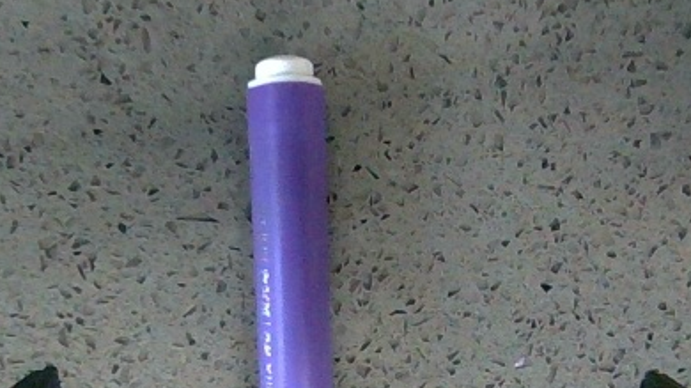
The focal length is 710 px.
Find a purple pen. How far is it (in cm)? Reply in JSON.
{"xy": [295, 330], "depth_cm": 14.8}
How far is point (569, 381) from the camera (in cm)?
16.5
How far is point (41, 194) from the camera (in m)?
0.153
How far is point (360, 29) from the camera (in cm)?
15.6
